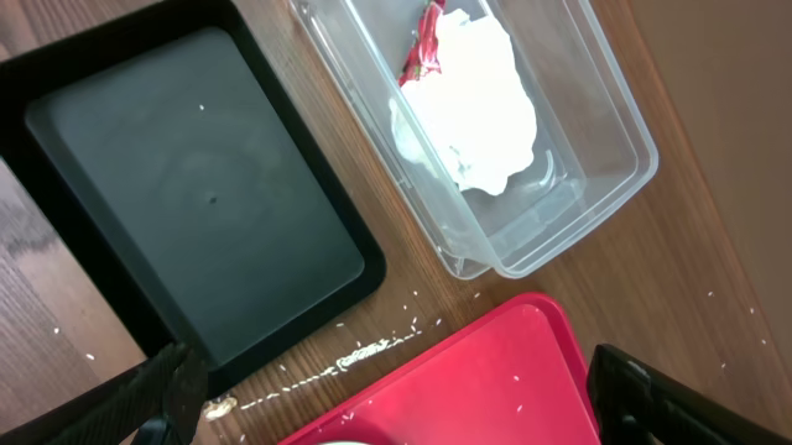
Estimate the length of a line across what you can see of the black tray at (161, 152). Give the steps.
Real span ≈ 27.7 cm
Opposite edges: (84, 32), (292, 343)
Span in the image = sqrt((292 - 84)^2 + (343 - 32)^2) = 374 px
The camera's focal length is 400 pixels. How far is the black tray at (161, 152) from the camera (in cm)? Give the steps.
Distance = focal length * real span / span in the image = 400 * 27.7 / 374 = 29.6 cm
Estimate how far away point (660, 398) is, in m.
0.069
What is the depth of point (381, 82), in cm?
30.6
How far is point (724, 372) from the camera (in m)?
0.507
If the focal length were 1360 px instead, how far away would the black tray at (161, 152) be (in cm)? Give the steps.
Distance = focal length * real span / span in the image = 1360 * 27.7 / 374 = 100.7 cm
